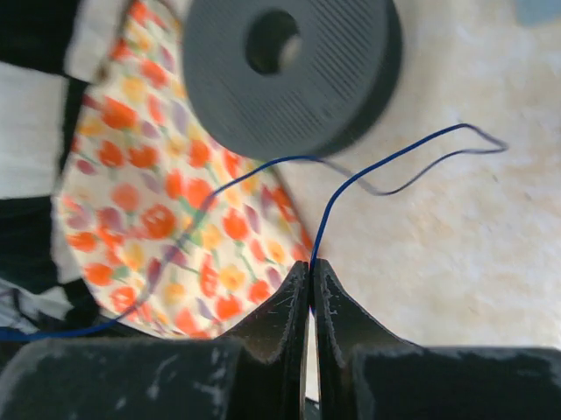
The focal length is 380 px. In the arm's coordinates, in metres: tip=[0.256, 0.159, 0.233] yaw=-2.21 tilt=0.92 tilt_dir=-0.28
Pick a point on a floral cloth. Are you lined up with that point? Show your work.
Floral cloth: at (161, 220)
Going straight down, the gripper lands at: (415, 229)
Error right in the picture ≈ -0.282 m
Error up in the picture ≈ 0.004 m
Picture right, in the arm's axes = (cos(yaw), sin(yaw)) = (cos(-2.21), sin(-2.21)) = (-0.597, -0.803)
Picture up, in the arm's axes = (-sin(yaw), cos(yaw)) = (0.803, -0.597)
Move = error right × picture right + error up × picture up = -0.282 × (-0.597, -0.803) + 0.004 × (0.803, -0.597) = (0.172, 0.224) m
New position = tip + move = (0.256, 0.159) + (0.172, 0.224) = (0.428, 0.383) m
Distance to move = √(0.172² + 0.224²) = 0.282 m
Lined up (within 0.02 m)? 0.282 ≥ 0.02, so no
